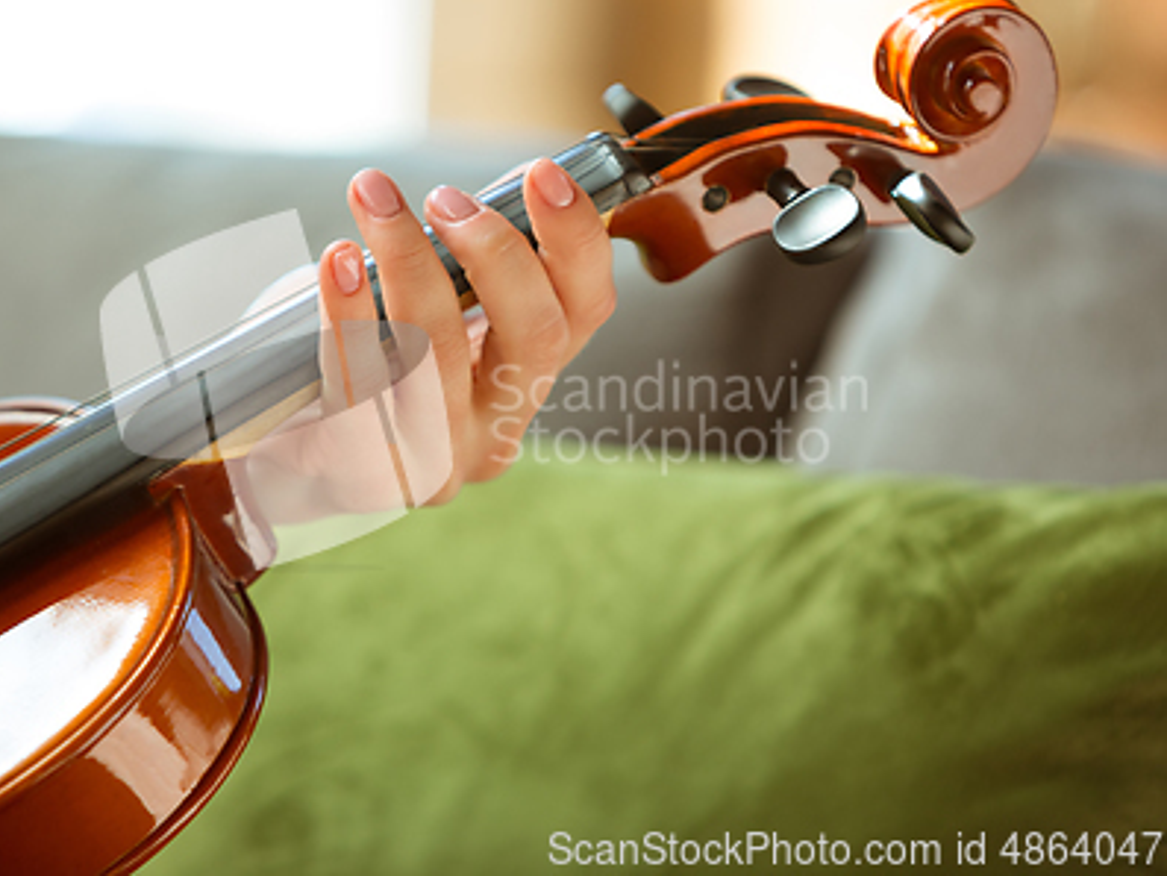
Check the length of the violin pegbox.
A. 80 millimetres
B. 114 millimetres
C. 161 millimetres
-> B.
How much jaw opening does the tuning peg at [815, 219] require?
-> 23 millimetres.
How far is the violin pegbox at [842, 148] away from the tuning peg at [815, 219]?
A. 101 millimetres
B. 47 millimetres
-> B.
